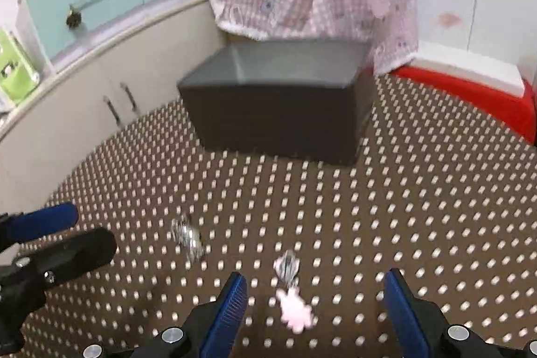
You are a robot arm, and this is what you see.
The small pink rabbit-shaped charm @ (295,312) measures 1.6 centimetres across.
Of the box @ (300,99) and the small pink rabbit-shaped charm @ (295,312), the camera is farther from the box.
